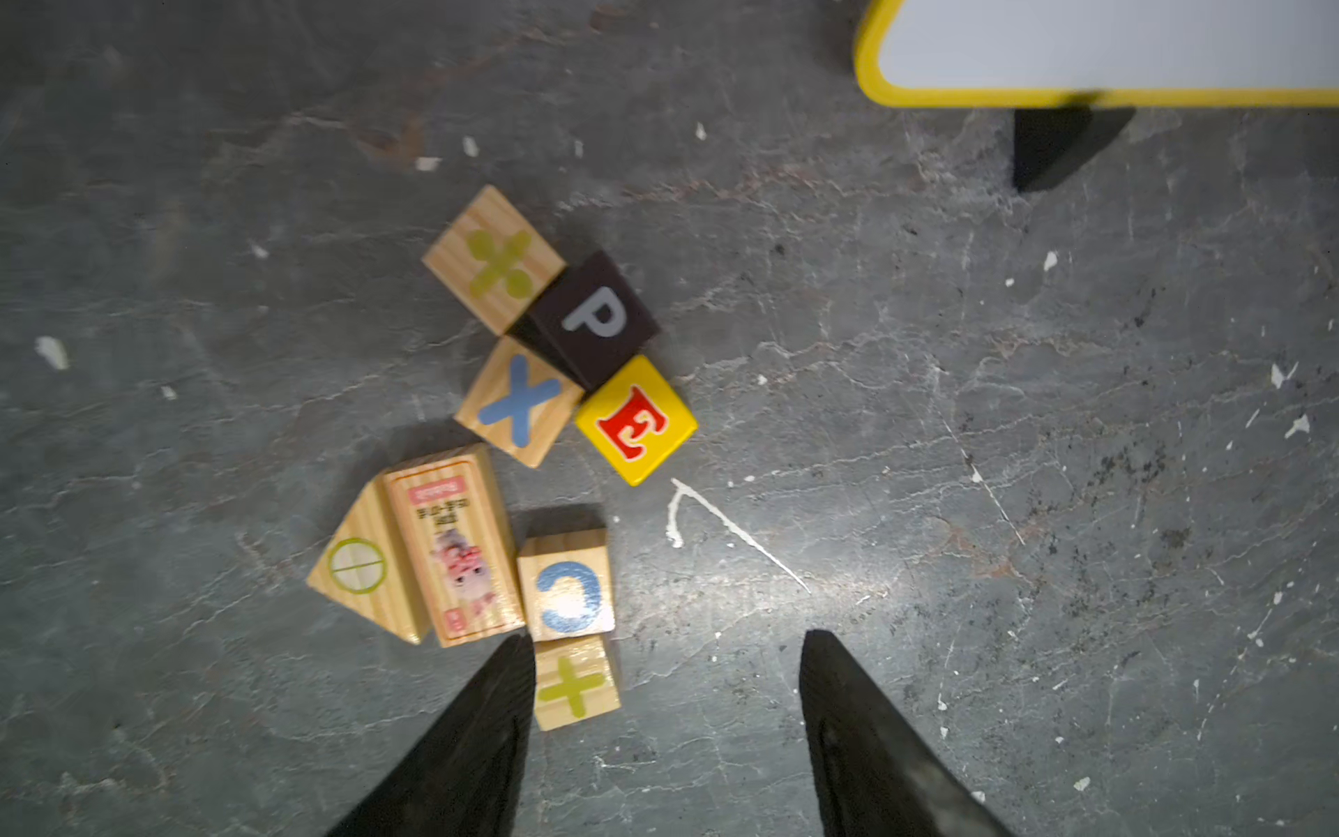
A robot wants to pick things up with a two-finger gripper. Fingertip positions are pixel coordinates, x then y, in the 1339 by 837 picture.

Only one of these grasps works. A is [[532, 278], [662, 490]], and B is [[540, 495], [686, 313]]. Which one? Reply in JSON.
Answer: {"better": "B", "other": "finger_hits_object"}

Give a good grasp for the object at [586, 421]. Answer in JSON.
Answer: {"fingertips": [[440, 354], [697, 345]]}

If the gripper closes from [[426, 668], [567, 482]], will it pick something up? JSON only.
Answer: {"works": true}

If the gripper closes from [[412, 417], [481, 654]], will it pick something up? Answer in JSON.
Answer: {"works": true}

